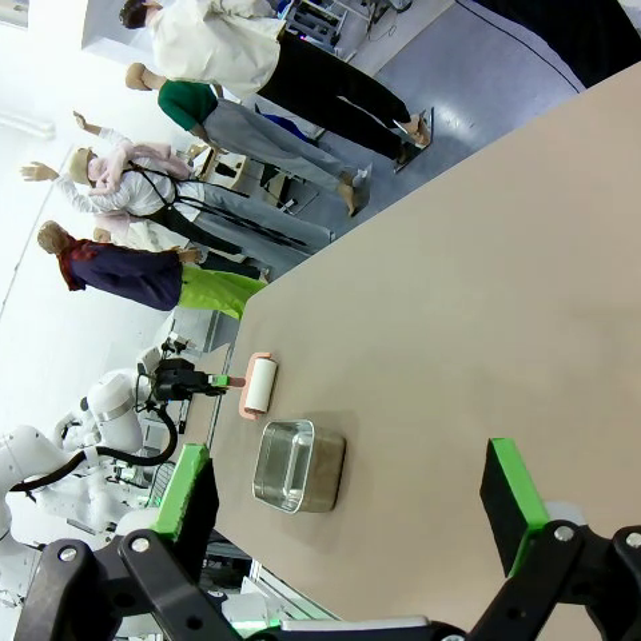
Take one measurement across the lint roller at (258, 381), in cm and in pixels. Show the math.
Physical span ≈ 13.7 cm
Edges: (250, 419), (265, 352)
Span in pixels = √((265 − 250)² + (419 − 352)²) = 69 px
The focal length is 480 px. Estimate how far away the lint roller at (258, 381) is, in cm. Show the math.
Depth = focal length × physical span / span in pixels = 480 × 13.7 / 69 = 95.3 cm
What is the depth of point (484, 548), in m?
0.390
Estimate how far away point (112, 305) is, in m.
3.434
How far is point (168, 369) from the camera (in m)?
0.993
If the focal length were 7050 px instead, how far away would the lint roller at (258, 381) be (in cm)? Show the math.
Depth = focal length × physical span / span in pixels = 7050 × 13.7 / 69 = 1399.8 cm
